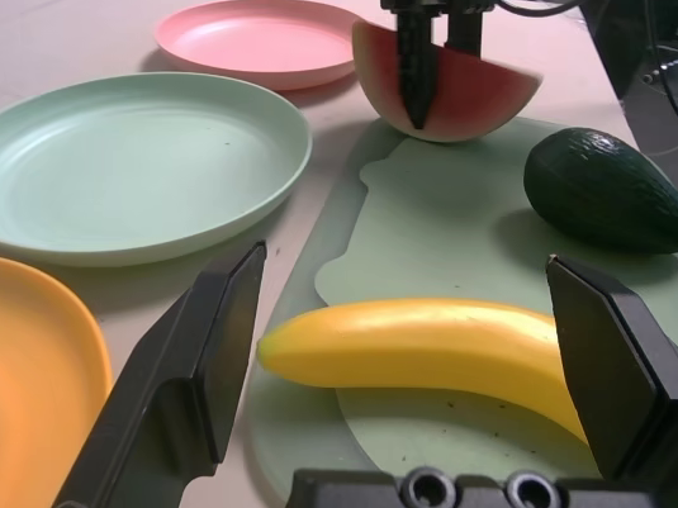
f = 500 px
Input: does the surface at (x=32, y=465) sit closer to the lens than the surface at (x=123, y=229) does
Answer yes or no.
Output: Yes.
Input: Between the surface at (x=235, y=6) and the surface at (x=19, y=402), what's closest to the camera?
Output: The surface at (x=19, y=402).
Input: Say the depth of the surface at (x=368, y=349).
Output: 19.1 cm.
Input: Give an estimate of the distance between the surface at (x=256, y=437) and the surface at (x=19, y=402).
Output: 9.3 cm.
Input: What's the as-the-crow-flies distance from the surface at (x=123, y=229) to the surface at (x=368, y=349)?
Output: 16.8 cm.
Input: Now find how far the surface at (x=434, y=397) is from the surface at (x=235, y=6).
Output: 49.9 cm.
